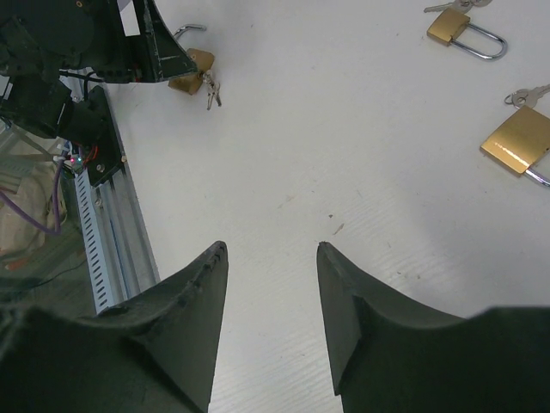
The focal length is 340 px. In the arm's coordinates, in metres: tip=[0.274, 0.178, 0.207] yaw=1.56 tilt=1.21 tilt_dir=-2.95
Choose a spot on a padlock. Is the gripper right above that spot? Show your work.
Padlock: pixel (451, 21)
Spot straight below the gripper: (368, 279)
Gap right in the picture ≈ 0.101 m
Gap up in the picture ≈ 0.242 m
Picture right, in the arm's axes = (cos(yaw), sin(yaw)) = (cos(1.56), sin(1.56)) = (0.011, 1.000)
Picture up, in the arm's axes = (-sin(yaw), cos(yaw)) = (-1.000, 0.011)
Move = gap right × picture right + gap up × picture up = 0.101 × (0.011, 1.000) + 0.242 × (-1.000, 0.011) = (-0.241, 0.104) m
New position = tip + move = (0.274, 0.178) + (-0.241, 0.104) = (0.033, 0.282) m
Distance to move = √((-0.241)² + 0.104²) = 0.262 m
Lined up (within 0.02 m)? 0.262 ≥ 0.02, so no
